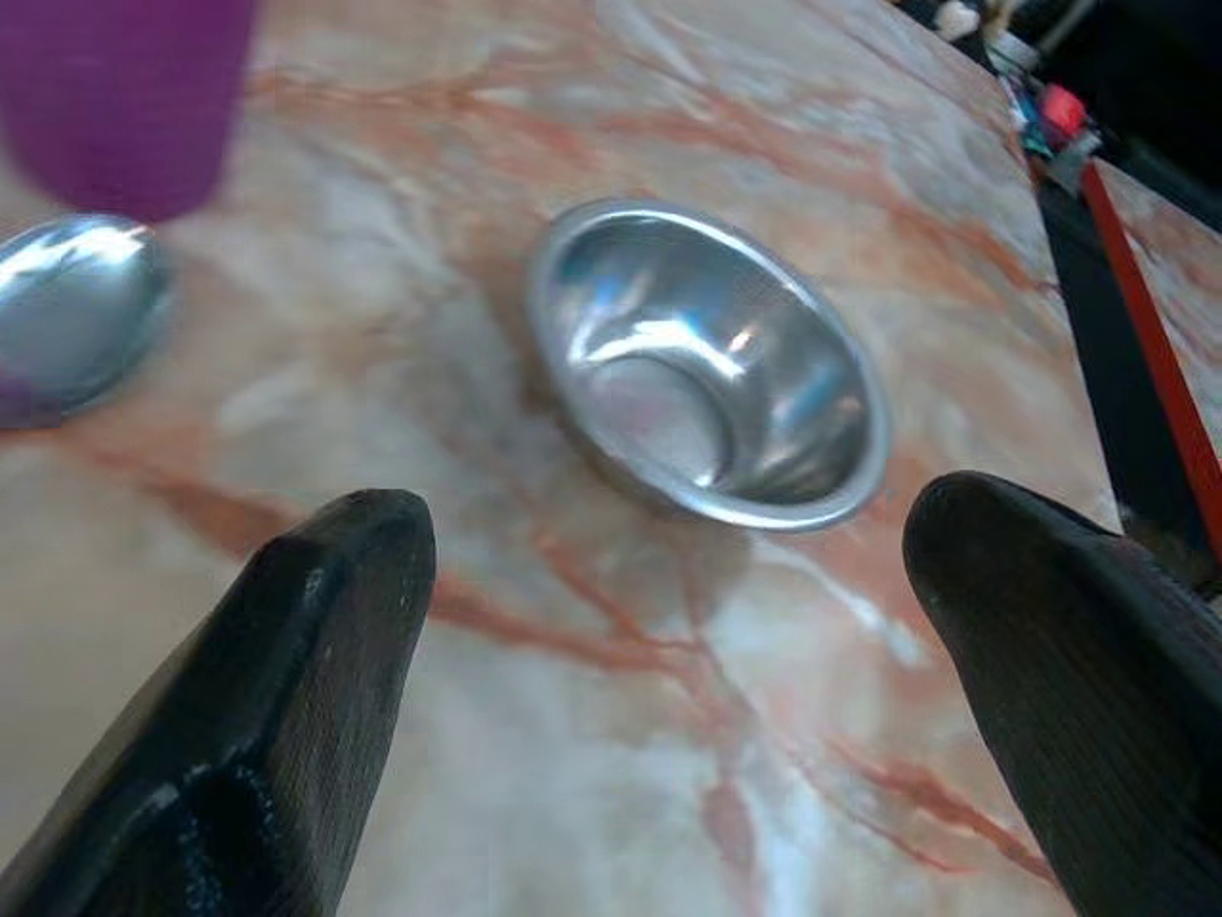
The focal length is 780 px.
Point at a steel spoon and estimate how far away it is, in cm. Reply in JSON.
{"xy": [67, 337], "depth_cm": 17.2}
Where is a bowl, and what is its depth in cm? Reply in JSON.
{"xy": [707, 373], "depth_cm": 26.9}
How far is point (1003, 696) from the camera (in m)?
0.083
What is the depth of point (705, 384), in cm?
26.9
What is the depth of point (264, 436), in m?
0.196
